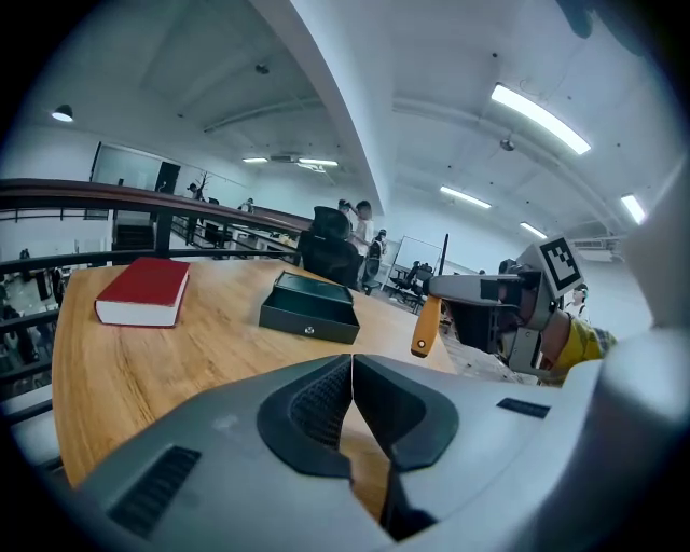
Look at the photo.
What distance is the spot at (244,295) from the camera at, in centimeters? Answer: approximately 43.7 centimeters
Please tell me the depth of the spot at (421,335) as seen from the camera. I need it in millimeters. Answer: approximately 163 millimeters
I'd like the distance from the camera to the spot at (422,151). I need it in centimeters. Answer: approximately 275.7 centimeters
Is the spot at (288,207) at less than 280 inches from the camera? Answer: yes
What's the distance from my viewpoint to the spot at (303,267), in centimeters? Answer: approximately 122.7 centimeters
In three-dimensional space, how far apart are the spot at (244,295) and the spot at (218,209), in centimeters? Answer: approximately 48.7 centimeters
